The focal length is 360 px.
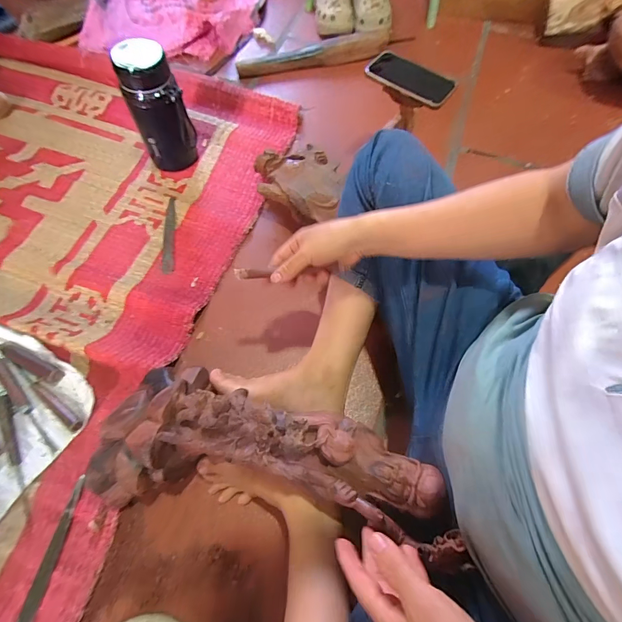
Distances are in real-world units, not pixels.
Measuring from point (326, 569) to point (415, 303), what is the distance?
0.312 m

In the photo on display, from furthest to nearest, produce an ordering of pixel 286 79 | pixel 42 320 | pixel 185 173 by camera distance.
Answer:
pixel 286 79
pixel 185 173
pixel 42 320

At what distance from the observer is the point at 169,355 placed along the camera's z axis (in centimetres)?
57.6

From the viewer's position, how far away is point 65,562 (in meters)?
0.461

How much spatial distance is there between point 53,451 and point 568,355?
0.637 metres

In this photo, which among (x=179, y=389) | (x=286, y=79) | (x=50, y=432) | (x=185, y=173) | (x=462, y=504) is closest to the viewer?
(x=462, y=504)

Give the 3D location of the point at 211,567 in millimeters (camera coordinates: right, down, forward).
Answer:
(-131, 337, 467)

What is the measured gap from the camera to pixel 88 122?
0.787 metres

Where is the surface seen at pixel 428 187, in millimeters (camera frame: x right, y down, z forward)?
(150, -158, 455)

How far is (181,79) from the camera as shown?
2.701ft

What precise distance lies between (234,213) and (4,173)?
0.481 meters

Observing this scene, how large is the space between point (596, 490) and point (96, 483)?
0.498m

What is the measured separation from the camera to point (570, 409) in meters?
0.204

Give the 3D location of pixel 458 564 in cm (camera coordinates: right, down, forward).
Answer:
(12.4, 21.3, 29.9)

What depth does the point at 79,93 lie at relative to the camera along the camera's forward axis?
0.813m

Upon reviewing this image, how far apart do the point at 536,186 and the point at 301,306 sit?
0.393m

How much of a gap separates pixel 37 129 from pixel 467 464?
1.019m

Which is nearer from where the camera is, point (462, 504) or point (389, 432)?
point (462, 504)

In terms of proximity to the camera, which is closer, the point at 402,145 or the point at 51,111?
the point at 402,145

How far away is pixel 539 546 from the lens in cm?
24.7

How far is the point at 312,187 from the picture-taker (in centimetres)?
64.0

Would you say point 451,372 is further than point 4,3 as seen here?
No

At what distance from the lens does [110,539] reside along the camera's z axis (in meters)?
0.473
